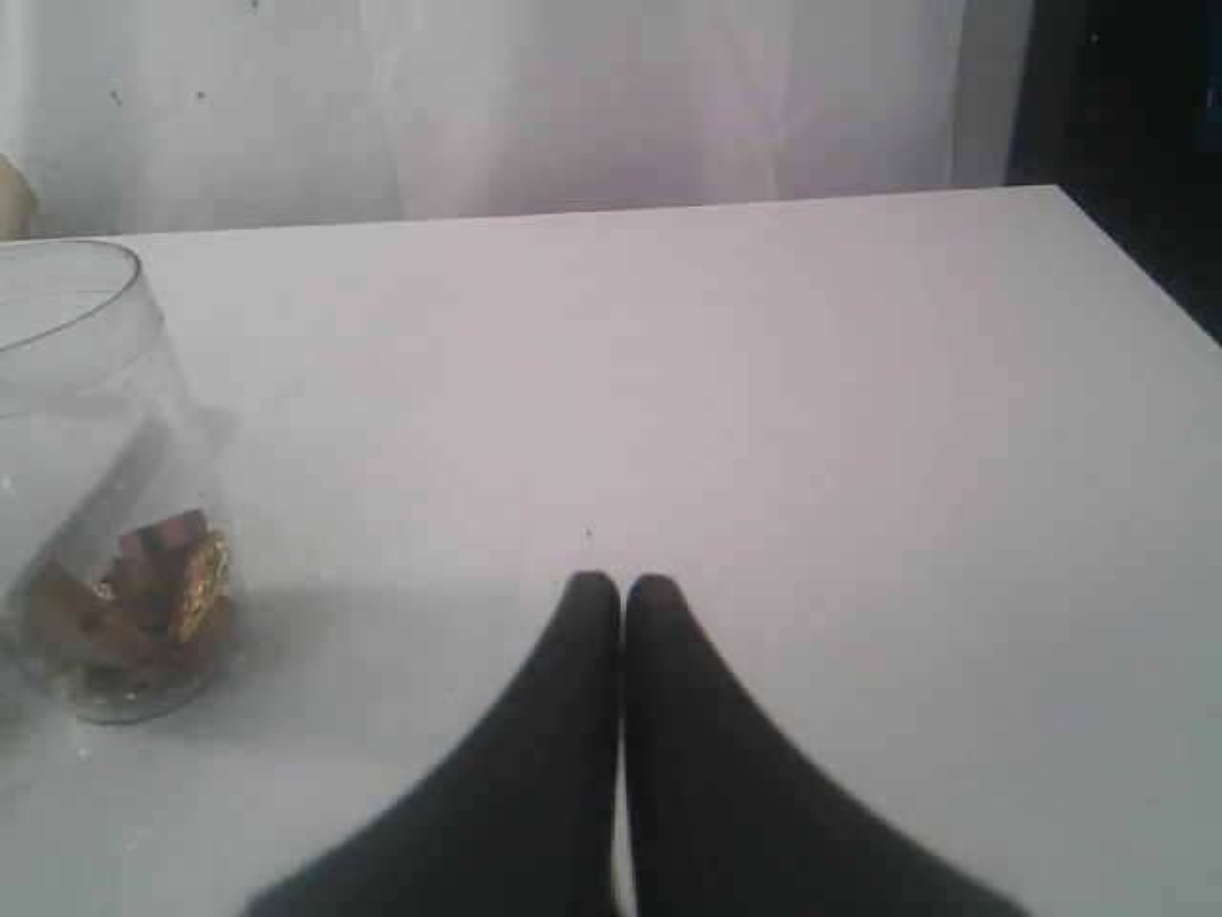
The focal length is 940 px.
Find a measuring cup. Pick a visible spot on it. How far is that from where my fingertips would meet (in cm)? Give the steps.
Where the fingertips would meet: pixel (622, 684), depth ≈ 12.0 cm
Measuring cup: pixel (107, 516), depth ≈ 25.5 cm
Ahead = object depth - fingertip depth = 25.5 - 12.0 = 13.5 cm
Right of the fingertips ≈ -13.6 cm
Down from the fingertips ≈ -0.8 cm
Distance = √(ahead² + right² + down²) = √(13.5² + (-13.6)² + (-0.8)²) = 19.2 cm
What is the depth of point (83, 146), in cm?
69.5
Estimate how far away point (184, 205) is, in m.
0.71
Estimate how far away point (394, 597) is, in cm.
31.5
